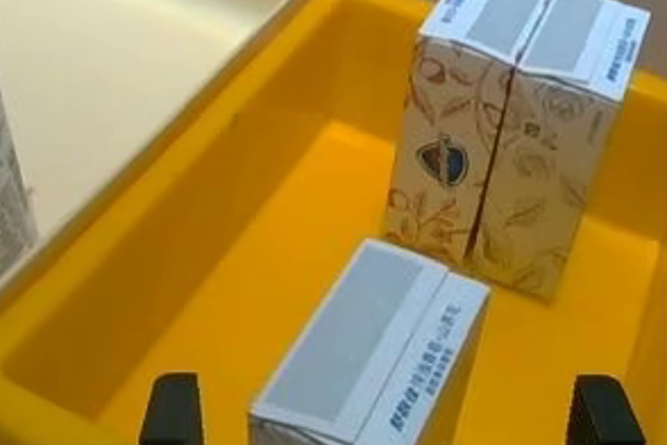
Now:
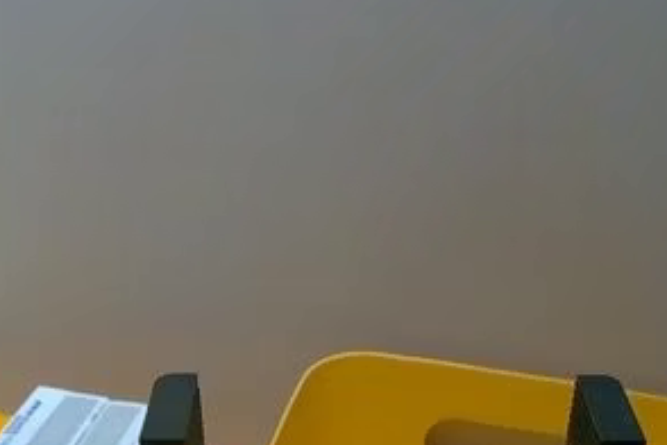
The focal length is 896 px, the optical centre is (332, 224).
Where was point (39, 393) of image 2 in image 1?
out of view
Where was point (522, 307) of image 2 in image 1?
out of view
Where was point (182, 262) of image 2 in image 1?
out of view
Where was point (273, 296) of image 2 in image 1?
out of view
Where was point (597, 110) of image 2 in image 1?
out of view
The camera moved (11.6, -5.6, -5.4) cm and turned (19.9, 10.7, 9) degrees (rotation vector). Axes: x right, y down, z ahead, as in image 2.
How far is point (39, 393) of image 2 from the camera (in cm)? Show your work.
In image 1: out of view, so can't triangulate
Estimated depth ≈ 40.5 cm
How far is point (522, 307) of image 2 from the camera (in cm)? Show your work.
In image 1: out of view, so can't triangulate
Estimated depth ≈ 42.0 cm
